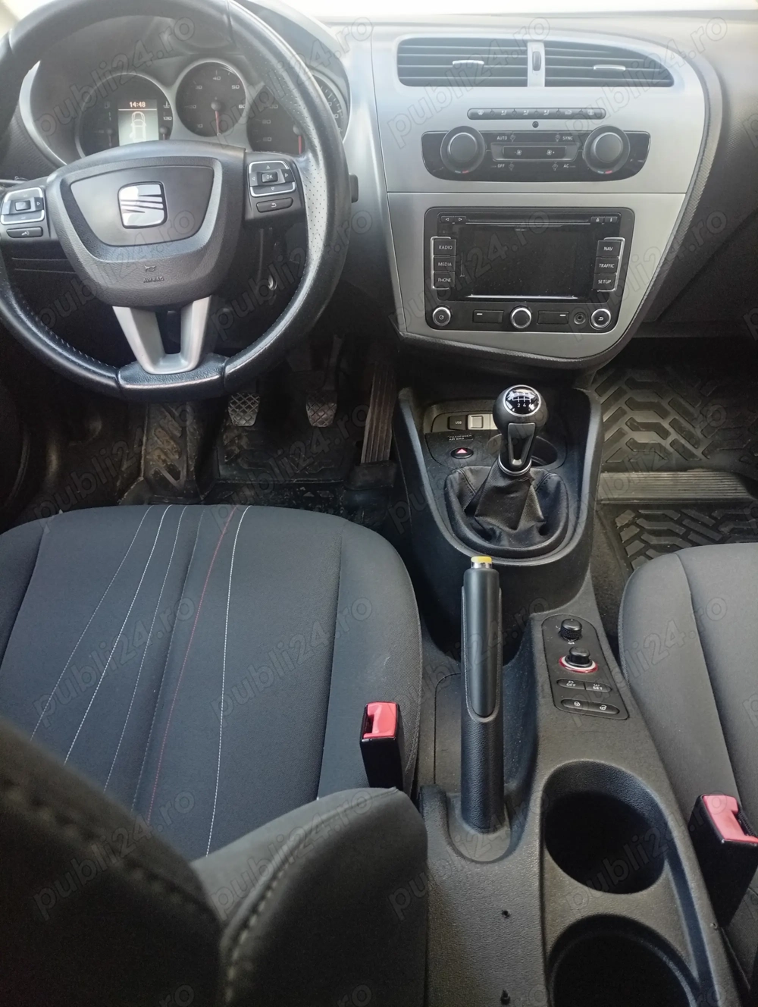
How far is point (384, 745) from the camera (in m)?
0.677
